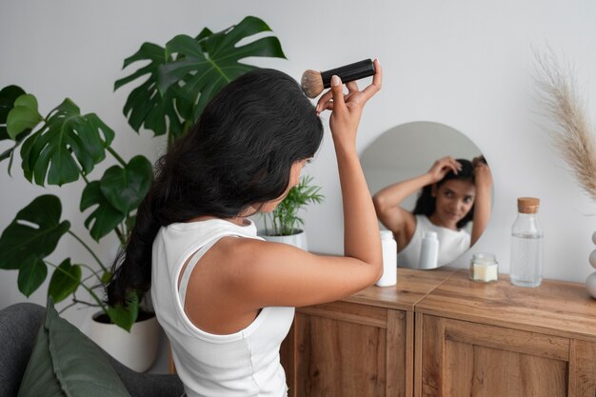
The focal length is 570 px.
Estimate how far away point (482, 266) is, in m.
1.66
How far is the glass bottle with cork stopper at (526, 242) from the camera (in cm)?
162.8
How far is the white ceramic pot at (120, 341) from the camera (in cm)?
224.3
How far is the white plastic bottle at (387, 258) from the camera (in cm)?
166.2
